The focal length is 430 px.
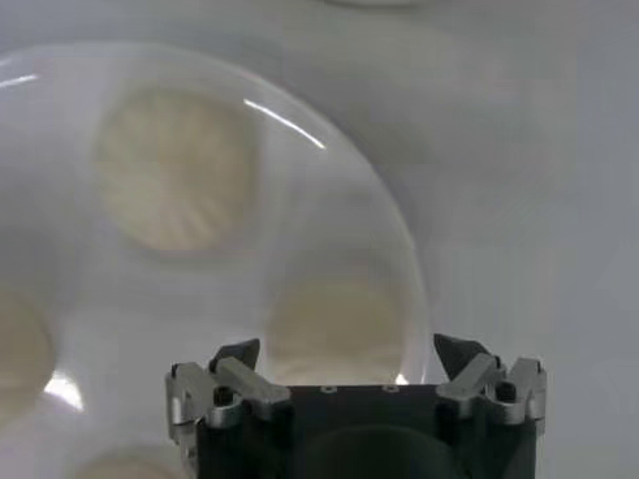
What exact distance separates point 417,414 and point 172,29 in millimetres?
236

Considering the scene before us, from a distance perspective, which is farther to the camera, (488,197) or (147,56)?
(488,197)

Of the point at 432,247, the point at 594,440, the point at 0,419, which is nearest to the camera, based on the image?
the point at 0,419

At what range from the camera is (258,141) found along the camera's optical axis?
0.244m

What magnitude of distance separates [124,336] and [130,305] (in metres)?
0.017

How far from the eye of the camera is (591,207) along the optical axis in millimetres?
317

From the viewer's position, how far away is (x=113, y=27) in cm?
23.8

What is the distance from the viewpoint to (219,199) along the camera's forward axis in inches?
9.61

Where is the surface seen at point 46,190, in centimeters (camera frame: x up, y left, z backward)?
(2.5, 13.9, -22.1)

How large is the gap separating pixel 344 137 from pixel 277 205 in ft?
0.179

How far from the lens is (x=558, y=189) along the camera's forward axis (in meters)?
0.310

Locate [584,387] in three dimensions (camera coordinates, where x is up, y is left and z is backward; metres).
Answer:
(-0.112, -0.201, -0.315)

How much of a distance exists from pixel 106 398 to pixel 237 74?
18.9 cm

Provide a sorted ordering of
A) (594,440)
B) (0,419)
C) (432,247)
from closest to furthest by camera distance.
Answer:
(0,419) → (432,247) → (594,440)

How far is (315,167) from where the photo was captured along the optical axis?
0.250m

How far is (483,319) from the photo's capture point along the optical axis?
294 millimetres

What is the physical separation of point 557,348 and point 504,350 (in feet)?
0.154

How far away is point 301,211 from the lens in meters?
0.254

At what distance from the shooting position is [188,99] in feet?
0.762

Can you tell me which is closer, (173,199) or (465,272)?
(173,199)

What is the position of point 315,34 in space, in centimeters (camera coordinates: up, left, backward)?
(12.7, 0.2, -26.7)

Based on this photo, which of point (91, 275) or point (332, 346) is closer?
point (91, 275)

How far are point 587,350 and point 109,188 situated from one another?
34.4cm
